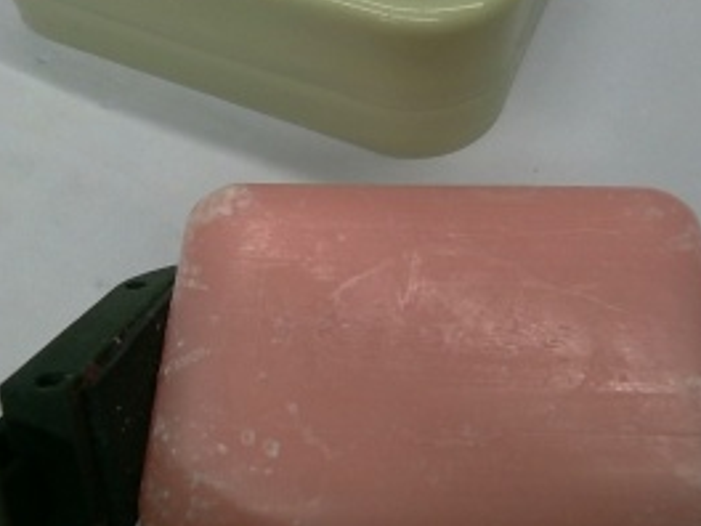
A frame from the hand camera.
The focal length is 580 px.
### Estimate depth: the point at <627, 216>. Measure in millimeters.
74 mm

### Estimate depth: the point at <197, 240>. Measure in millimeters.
77 mm

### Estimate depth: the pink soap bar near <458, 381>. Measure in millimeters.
65 mm

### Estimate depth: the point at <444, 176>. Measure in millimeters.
119 mm

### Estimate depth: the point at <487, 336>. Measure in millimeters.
67 mm

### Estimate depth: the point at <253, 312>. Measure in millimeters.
71 mm

